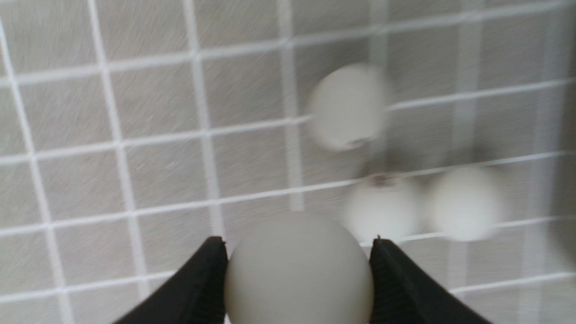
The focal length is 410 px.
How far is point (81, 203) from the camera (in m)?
0.235
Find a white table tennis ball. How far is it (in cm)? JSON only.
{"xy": [299, 281], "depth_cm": 9.6}
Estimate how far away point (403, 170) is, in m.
0.242
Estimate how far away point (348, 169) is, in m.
0.240
